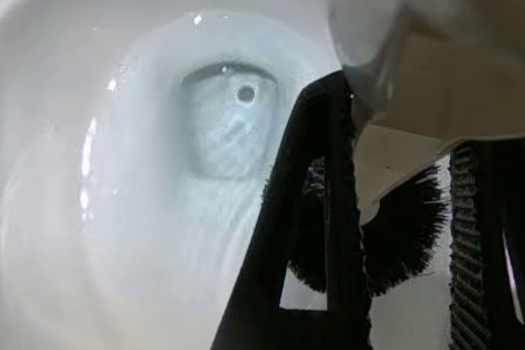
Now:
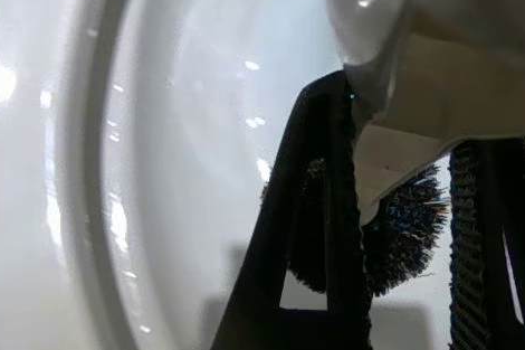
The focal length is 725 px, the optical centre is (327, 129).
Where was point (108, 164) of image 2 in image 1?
out of view
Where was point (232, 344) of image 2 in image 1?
on the gripper
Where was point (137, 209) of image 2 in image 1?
out of view
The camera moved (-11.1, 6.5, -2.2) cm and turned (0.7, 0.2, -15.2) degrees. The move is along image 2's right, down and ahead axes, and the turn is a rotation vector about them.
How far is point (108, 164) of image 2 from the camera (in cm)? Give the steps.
In image 1: out of view, so can't triangulate
Depth by eye ≈ 36.7 cm
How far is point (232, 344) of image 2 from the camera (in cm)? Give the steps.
In image 1: it moves with the camera, so can't triangulate
Depth by eye ≈ 8.1 cm
